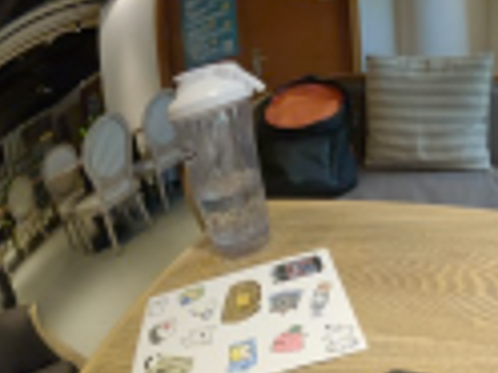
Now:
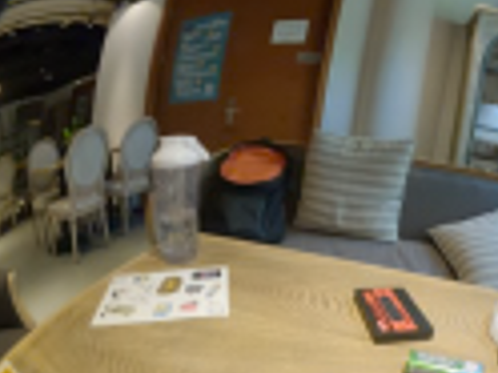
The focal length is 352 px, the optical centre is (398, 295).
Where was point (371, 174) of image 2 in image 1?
[449, 96]
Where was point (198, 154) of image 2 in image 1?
[244, 82]
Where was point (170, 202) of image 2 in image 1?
[214, 167]
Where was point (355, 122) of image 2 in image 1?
[399, 48]
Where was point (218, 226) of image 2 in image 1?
[280, 184]
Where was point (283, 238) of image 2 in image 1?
[357, 183]
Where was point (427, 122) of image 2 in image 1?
[479, 38]
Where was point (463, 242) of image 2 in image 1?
out of view
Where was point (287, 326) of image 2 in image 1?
[478, 352]
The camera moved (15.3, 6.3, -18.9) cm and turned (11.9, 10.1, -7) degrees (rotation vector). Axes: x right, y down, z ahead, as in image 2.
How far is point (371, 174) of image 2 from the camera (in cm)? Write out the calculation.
Same point in image 1: (449, 96)
Lens distortion: too large to triangulate
Depth ~ 138.6 cm
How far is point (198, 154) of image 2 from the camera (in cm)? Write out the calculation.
Same point in image 1: (244, 82)
Lens distortion: too large to triangulate
Depth ~ 48.6 cm
